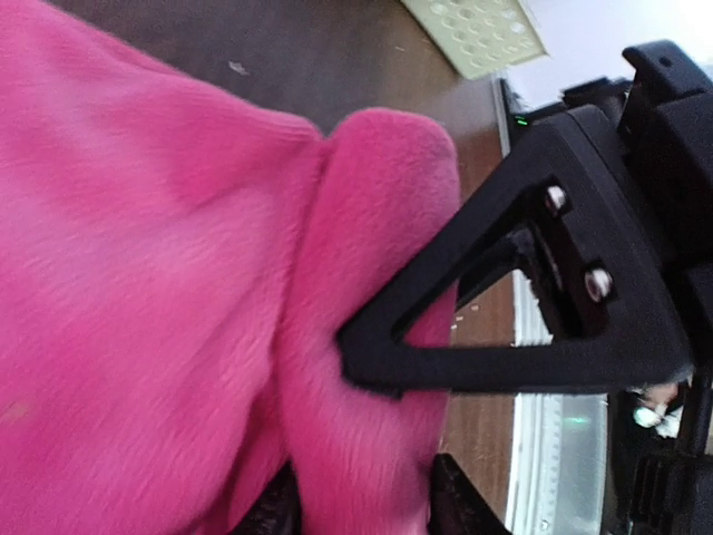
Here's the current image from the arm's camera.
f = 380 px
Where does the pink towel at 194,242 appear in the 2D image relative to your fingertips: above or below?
Above.
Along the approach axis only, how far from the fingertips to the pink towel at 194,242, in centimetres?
1.2 cm.
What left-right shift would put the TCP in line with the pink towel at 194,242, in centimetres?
Left by 4.0 cm.
